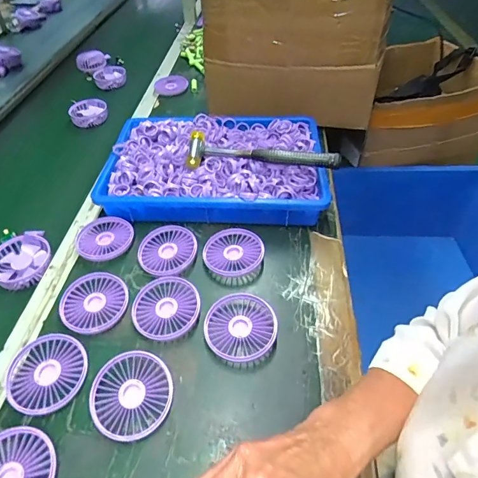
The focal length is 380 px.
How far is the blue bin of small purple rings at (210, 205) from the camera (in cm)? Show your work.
Edge pixels: (94, 184), (332, 190)
True span: about 41.7 cm
Span in the image = sqrt((332 - 94)^2 + (190 - 184)^2) = 238 px
Distance from the camera = focal length * true span / span in the image = 380 * 41.7 / 238 = 66.6 cm
